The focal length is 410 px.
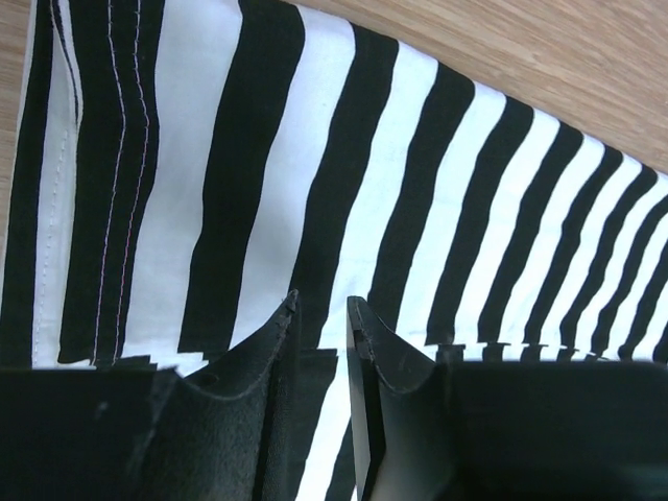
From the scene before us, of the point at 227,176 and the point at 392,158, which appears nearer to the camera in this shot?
the point at 227,176

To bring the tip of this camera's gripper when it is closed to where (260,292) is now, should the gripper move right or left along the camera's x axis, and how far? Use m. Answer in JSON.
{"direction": "left", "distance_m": 0.025}

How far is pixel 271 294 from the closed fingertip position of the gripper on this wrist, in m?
0.022

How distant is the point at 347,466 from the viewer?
0.706 ft

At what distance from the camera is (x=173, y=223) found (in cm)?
13.1

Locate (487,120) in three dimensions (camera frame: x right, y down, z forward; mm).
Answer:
(63, -55, 168)

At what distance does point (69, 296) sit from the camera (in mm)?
125

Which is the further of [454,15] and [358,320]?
[454,15]

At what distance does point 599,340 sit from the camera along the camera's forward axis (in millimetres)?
275

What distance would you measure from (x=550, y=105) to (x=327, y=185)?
120 mm

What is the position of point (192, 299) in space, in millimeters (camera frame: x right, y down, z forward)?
(-50, 16, 143)

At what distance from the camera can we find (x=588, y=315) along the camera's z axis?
10.27 inches

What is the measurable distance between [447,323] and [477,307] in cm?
2.0

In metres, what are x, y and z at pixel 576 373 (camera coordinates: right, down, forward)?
(0.021, 0.010, 0.034)

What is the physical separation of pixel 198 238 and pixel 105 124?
0.043 metres

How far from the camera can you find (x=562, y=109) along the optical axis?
19.4cm

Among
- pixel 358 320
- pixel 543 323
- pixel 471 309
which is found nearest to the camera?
pixel 358 320

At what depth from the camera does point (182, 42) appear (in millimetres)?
115

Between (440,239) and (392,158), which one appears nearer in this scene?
(392,158)

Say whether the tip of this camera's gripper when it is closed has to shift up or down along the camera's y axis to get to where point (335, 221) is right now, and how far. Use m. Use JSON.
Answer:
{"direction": "up", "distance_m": 0.030}

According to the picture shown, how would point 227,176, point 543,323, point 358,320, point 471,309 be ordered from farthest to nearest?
point 543,323 > point 471,309 > point 227,176 > point 358,320

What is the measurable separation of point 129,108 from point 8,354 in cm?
8.4

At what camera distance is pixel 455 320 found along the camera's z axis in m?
0.207

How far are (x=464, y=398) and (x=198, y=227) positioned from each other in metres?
0.118

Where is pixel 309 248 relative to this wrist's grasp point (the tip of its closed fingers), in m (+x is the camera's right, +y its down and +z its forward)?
(-0.006, -0.020, 0.005)

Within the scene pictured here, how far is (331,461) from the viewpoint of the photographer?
0.209 meters

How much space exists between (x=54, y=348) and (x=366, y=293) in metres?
0.113
